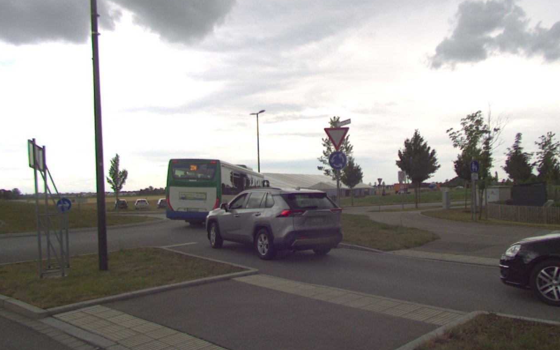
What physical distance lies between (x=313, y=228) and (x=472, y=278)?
3346 millimetres

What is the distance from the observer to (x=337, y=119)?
22.9 m

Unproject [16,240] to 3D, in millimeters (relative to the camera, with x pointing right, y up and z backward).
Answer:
(-8850, -2161, -14841)

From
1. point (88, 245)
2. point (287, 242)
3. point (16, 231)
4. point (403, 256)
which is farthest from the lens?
point (16, 231)

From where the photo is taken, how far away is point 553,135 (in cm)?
4803

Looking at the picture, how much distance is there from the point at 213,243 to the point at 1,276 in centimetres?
530

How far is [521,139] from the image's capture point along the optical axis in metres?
39.1

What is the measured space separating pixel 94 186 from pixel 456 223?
16.7 metres

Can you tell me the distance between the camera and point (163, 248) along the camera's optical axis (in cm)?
1132

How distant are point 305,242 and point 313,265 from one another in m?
0.50

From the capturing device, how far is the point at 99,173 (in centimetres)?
852

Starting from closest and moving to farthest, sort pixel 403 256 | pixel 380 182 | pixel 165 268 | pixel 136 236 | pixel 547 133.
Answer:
1. pixel 165 268
2. pixel 403 256
3. pixel 136 236
4. pixel 380 182
5. pixel 547 133

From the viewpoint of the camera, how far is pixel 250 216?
1048cm

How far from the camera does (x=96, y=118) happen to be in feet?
28.2

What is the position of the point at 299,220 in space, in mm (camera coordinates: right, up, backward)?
(426, -942, -9343)

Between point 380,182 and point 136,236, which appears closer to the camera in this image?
point 136,236

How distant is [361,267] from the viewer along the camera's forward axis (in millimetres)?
8761

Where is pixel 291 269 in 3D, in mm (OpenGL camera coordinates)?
(238, -1832, -8671)

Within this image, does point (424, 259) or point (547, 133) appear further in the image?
point (547, 133)

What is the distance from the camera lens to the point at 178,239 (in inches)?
571

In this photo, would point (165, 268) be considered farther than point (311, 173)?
No

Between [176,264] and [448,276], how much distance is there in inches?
210

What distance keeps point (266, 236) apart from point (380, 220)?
15.5 metres
